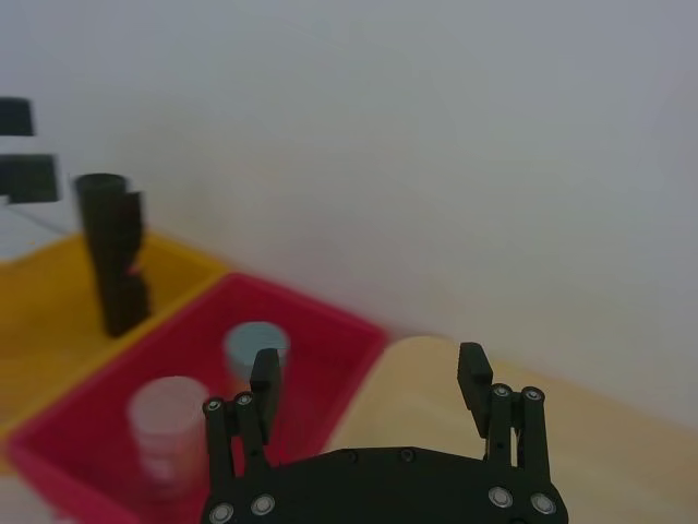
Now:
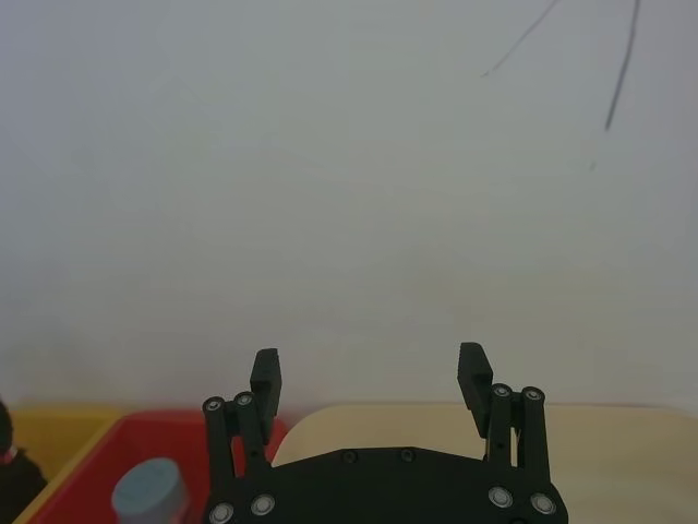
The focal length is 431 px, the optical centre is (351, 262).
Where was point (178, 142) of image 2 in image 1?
[386, 20]
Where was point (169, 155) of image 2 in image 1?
[370, 30]
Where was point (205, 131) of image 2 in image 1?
[422, 19]
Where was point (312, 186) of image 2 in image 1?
[505, 117]
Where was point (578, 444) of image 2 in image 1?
[630, 461]
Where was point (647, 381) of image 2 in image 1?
out of view
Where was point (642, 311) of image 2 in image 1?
out of view
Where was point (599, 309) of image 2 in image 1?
out of view
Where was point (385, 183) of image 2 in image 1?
[584, 144]
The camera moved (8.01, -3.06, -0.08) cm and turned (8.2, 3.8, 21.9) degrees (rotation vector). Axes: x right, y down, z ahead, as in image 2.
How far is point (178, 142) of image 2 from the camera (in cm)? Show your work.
In image 1: (386, 20)
Lens distortion: small
Corrected for the turn = (386, 20) rotated by (-8.2, -3.8, -21.9) degrees = (281, 103)
Disparity in x = 281 - 178 = 103 px
Pixels from centre = 281 - 351 = -70 px
Depth = (focal length * move right - pixels from centre * move ahead) / disparity = (431 * 8.01 - (-70) * (-0.08)) / 103 = (3452.31 - 5.6) / 103 = 3446.71 / 103 = 33.5 cm
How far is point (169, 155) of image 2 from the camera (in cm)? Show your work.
In image 1: (370, 30)
Lens distortion: small
Corrected for the turn = (370, 30) rotated by (-8.2, -3.8, -21.9) degrees = (270, 116)
Disparity in x = 270 - 169 = 101 px
Pixels from centre = 270 - 351 = -81 px
Depth = (focal length * move right - pixels from centre * move ahead) / disparity = (431 * 8.01 - (-81) * (-0.08)) / 101 = (3452.31 - 6.48) / 101 = 3445.83 / 101 = 34.1 cm
